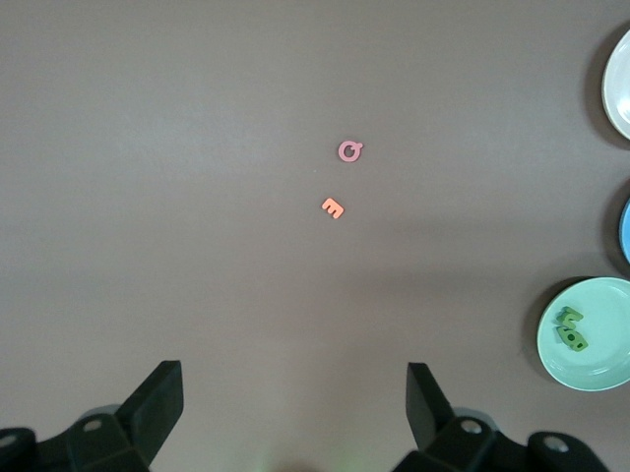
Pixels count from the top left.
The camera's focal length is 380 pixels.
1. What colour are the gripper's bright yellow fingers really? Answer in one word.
Black
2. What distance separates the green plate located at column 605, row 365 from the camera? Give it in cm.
65 cm
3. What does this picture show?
A robot gripper's black fingers are over a plain grey surface with small colourful letters, some loose and some on a mint-green plate, and parts of other dishes at the right edge.
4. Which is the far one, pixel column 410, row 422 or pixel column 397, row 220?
Pixel column 397, row 220
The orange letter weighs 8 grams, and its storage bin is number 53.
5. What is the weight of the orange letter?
The orange letter weighs 8 grams.
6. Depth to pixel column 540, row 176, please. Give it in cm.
60 cm
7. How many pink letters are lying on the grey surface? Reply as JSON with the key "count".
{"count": 1}
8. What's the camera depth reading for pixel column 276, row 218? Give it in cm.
62 cm
